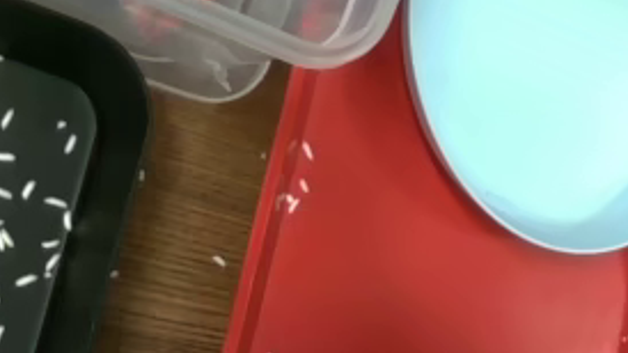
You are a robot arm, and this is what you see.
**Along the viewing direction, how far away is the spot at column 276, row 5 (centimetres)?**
about 26.9 centimetres

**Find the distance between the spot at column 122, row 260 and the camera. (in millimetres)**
about 260 millimetres

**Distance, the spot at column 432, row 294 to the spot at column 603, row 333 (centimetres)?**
about 10.1 centimetres

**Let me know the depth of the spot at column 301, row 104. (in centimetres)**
about 28.3 centimetres

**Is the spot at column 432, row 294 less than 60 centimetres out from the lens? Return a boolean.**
true

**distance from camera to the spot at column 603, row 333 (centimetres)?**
about 34.6 centimetres

